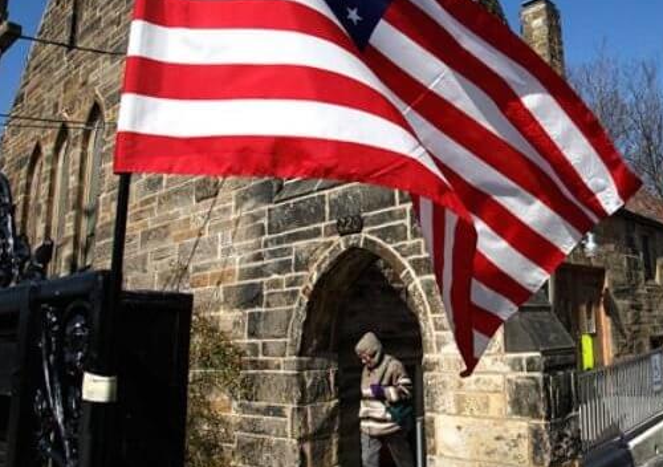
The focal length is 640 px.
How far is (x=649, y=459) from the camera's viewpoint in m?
7.88

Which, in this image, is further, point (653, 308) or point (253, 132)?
point (653, 308)

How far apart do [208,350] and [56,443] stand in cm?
560

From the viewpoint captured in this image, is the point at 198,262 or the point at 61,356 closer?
the point at 61,356

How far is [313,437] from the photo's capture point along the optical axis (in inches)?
255

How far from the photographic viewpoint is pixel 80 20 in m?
11.8

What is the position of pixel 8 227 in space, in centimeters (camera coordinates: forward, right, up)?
(262, -131, 2)

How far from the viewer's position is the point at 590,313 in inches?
424

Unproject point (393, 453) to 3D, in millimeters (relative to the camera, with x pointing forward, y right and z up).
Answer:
(6616, 631, -2243)

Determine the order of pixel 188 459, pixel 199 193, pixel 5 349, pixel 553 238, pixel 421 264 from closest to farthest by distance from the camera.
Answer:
pixel 5 349 → pixel 553 238 → pixel 421 264 → pixel 188 459 → pixel 199 193

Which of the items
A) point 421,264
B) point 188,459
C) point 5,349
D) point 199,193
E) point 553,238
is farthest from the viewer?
point 199,193

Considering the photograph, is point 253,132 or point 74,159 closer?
point 253,132

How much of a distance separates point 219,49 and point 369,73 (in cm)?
56

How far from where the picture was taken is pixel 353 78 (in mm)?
2326

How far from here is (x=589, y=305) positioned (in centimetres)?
1075

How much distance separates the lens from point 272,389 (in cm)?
670

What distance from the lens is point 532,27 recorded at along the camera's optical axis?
11.7m

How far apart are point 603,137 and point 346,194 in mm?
3204

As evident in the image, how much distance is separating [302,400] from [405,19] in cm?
453

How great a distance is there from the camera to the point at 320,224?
6466 millimetres

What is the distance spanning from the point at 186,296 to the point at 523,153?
1.91 m

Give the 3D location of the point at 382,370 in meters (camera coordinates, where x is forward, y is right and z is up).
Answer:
(6.46, 0.51, -1.37)

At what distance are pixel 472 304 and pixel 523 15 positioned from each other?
10.6 metres
